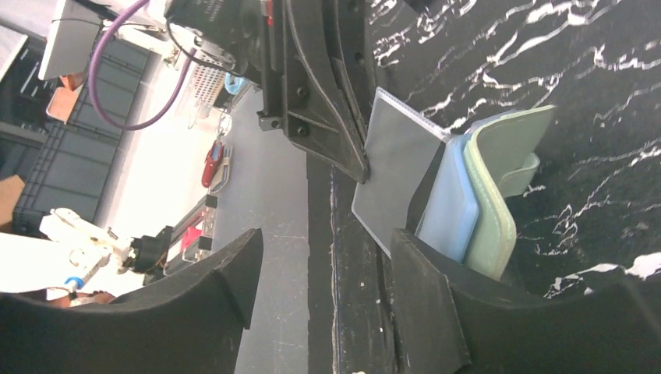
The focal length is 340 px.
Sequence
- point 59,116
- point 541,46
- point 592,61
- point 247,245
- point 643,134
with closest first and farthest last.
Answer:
point 247,245 < point 643,134 < point 592,61 < point 541,46 < point 59,116

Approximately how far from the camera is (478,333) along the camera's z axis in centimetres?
6.3

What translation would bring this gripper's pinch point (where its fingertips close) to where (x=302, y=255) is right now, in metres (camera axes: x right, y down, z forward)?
(-0.032, 0.072, 0.320)

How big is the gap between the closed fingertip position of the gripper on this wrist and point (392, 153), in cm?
6.6

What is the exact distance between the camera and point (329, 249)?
42.4cm

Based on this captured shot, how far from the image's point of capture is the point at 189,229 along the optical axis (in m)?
0.883

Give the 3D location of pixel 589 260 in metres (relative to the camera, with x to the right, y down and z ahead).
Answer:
(0.164, 0.045, 0.212)

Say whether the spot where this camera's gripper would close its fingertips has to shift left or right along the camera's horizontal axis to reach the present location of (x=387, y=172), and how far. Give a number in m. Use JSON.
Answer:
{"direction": "right", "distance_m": 0.040}

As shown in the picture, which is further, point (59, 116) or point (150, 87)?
point (150, 87)

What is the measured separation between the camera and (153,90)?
94.93 inches

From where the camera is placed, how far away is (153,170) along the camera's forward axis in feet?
6.953

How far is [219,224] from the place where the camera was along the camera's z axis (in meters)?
0.776

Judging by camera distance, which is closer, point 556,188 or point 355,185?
point 556,188

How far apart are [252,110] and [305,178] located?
0.382 metres

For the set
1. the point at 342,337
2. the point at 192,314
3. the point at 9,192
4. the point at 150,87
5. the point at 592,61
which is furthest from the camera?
the point at 150,87

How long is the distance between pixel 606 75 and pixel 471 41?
0.138 m

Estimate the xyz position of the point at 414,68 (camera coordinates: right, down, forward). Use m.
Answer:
(0.099, -0.144, 0.400)

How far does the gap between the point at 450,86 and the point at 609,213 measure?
0.189 metres

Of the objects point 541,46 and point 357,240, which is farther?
point 357,240

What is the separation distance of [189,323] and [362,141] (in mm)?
162

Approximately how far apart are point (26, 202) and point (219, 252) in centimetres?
227.8

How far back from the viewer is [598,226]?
214 millimetres

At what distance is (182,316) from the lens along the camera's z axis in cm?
6.8

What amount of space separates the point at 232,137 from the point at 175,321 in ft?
2.839

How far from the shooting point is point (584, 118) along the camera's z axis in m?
0.239

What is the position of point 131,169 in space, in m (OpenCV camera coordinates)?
(-1.263, -0.133, 2.122)

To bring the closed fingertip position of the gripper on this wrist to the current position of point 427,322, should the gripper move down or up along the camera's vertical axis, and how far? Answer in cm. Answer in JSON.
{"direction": "down", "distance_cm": 2.0}
